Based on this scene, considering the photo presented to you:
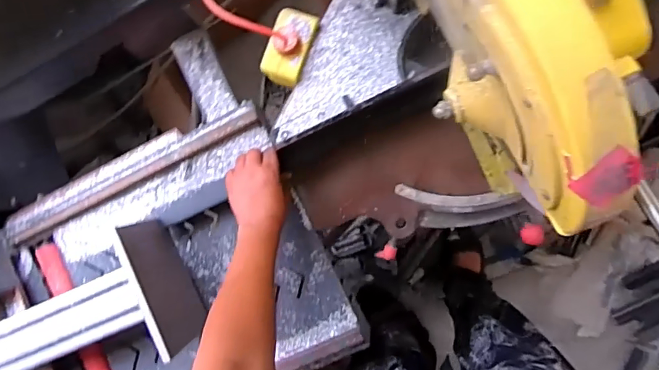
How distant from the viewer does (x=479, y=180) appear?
72.4cm

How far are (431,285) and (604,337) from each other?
472mm

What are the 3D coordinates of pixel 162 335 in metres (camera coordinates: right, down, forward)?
(-0.213, 0.192, 0.610)

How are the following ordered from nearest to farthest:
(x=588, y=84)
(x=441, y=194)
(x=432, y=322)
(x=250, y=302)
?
(x=588, y=84), (x=250, y=302), (x=441, y=194), (x=432, y=322)

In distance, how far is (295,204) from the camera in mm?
746

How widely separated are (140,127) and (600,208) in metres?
1.330

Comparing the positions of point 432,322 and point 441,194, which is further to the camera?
point 432,322

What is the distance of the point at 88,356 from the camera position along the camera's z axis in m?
0.768

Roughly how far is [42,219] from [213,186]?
30.6cm

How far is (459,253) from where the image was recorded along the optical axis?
4.442 feet

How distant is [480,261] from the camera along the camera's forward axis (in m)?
1.339

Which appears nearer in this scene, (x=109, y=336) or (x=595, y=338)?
(x=109, y=336)

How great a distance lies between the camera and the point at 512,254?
140.8cm

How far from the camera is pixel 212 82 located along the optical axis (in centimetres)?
78.3

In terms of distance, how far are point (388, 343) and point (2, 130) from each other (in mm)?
767

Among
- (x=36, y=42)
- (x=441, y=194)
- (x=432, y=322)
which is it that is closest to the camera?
(x=36, y=42)

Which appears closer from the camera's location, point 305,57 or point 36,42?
point 36,42

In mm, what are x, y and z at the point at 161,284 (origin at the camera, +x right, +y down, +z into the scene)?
(-232, 137, 657)

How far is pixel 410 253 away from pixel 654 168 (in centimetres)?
65.4

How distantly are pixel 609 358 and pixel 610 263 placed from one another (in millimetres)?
260

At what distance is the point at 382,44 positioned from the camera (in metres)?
0.698

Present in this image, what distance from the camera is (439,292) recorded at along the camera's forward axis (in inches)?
54.92

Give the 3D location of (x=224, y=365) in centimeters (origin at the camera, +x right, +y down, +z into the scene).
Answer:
(-9.4, 16.1, 43.2)
